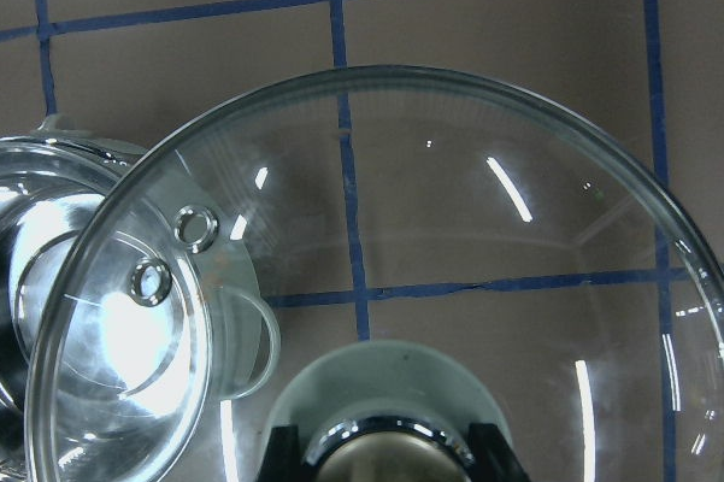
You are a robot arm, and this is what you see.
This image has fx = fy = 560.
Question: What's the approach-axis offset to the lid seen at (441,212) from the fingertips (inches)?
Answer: About 11.3 in along the axis.

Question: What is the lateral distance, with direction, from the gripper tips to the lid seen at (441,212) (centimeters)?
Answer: For the lid seen at (441,212): 6.6 cm right.

